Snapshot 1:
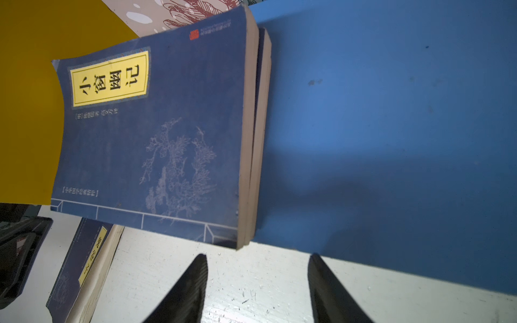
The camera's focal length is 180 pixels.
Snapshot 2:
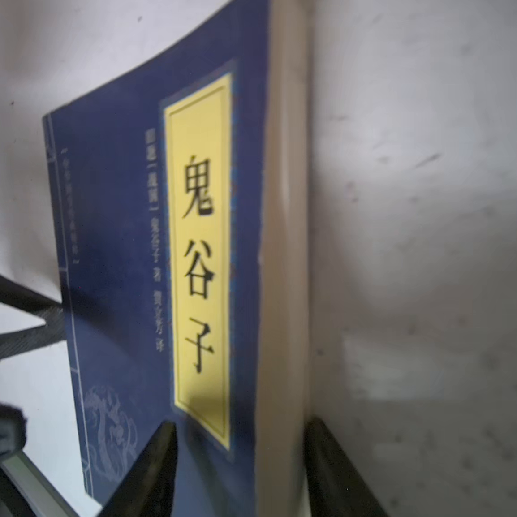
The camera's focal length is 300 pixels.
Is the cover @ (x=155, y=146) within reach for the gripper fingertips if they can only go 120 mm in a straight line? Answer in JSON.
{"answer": true}
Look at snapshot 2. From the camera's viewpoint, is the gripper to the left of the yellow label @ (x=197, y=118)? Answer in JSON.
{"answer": false}
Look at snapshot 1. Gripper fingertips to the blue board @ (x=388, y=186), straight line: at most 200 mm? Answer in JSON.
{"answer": true}
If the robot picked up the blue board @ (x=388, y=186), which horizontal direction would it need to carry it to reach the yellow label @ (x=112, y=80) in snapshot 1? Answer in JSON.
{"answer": "left"}
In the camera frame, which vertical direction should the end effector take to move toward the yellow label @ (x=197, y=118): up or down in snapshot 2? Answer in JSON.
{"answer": "up"}
